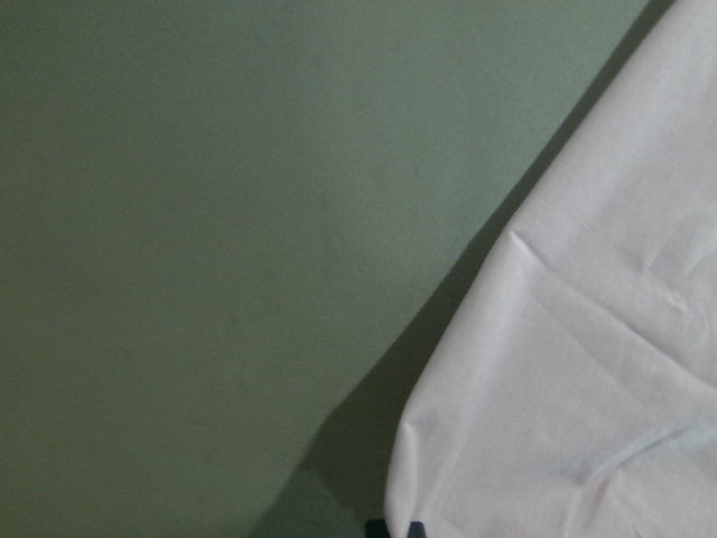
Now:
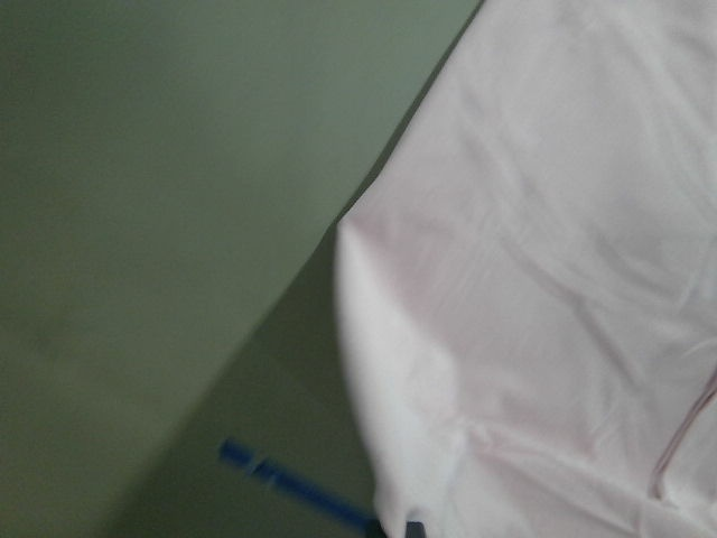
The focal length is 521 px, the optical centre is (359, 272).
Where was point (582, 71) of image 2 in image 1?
out of view
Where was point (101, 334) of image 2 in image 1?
out of view
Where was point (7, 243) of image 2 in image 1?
out of view
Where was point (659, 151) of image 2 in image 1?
out of view
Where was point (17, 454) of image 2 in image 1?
out of view
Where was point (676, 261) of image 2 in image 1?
out of view
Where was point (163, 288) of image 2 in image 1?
out of view
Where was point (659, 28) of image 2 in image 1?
out of view
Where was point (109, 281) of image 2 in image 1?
out of view
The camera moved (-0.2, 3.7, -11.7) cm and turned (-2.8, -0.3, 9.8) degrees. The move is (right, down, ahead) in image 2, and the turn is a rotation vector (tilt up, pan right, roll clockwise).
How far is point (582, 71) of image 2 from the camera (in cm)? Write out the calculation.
Match in image 1: out of view, so can't triangulate
Estimated depth ~ 30.8 cm
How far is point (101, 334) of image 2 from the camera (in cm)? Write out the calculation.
Match in image 1: out of view, so can't triangulate
Estimated depth ~ 27.9 cm
